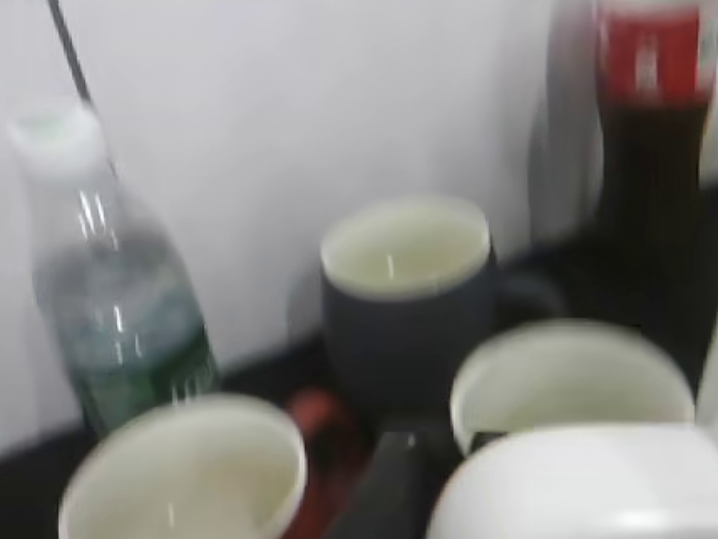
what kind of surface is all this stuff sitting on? a dark, blackish surface by a pale wall
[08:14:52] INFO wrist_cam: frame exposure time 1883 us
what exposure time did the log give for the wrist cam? 1883 us
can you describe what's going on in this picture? it's a blurry close-up of a few mugs with pale insides, with a clear bottle on the left and a dark bottle with a red label on the right. a smooth white object pokes in at the bottom right, and there's a pale wall behind everything.
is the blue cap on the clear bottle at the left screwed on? the cap's white, not blue, and it looks on
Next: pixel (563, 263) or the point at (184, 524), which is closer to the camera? The point at (184, 524).
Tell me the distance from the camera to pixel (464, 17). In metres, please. 0.405 m.
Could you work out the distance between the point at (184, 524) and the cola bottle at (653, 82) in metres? 0.290 m.
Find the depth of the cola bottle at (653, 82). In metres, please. 0.394 m.
